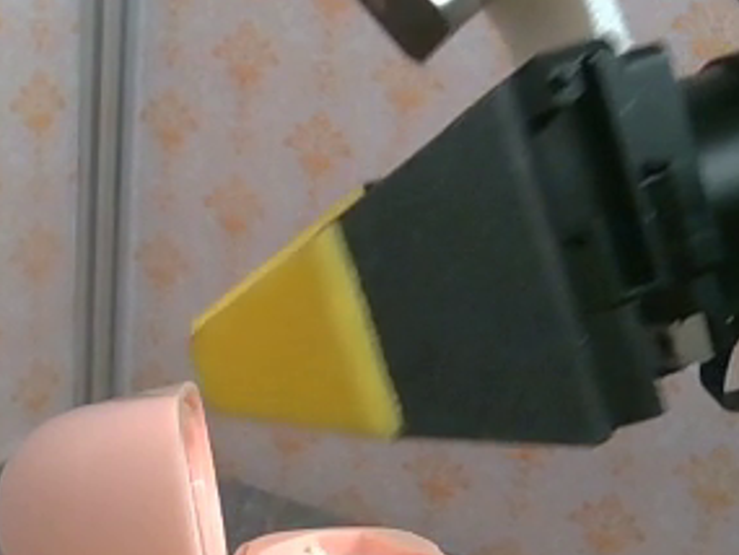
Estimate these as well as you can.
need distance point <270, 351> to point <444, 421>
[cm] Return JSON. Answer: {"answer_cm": 3.0}
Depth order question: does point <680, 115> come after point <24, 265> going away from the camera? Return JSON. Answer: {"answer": false}
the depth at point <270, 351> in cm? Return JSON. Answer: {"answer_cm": 16.5}
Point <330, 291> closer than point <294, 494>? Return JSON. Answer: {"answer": true}
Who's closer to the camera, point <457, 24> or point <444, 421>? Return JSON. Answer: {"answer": "point <444, 421>"}
